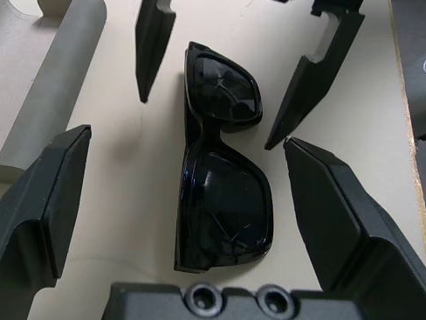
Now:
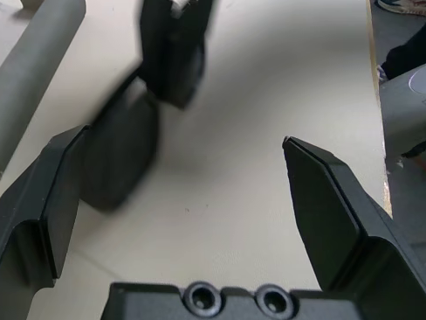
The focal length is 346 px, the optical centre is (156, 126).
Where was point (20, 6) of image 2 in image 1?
[40, 14]
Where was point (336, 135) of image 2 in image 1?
[366, 135]
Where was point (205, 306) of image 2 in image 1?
on the gripper
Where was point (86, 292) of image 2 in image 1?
hidden
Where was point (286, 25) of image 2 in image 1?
[308, 23]
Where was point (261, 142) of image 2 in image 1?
hidden
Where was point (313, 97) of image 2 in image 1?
[341, 96]
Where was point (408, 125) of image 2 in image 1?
[422, 109]
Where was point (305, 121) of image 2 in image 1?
[335, 121]
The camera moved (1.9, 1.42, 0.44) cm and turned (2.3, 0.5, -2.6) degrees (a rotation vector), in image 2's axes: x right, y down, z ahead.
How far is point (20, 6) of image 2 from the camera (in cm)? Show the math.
Same point in image 1: (40, 14)
Lens distortion: small
With the camera's turn undone = (40, 14) rotated by (-2.3, -0.5, 2.6) degrees = (43, 24)
Parallax in x = 43 − 20 = 23 px
Pixels from centre = 43 − 156 = -113 px
Depth = (focal length × move right − pixels from centre × move ahead) ÷ parallax = (346 × 1.9 − (-113) × 0.44) ÷ 23 = (657.4 − (-49.72)) ÷ 23 = 707.12 ÷ 23 = 30.7 cm
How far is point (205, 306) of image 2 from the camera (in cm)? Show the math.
Same point in image 1: it moves with the camera, so can't triangulate
Estimated depth ≈ 5.9 cm
